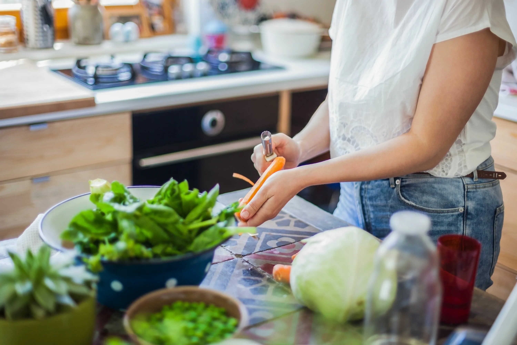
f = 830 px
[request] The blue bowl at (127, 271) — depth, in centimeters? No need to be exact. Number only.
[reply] 114
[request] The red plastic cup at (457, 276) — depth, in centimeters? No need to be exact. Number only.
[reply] 121
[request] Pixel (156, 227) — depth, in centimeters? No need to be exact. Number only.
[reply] 116
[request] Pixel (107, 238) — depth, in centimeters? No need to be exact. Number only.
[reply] 117
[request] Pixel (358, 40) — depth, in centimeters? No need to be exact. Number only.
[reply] 168
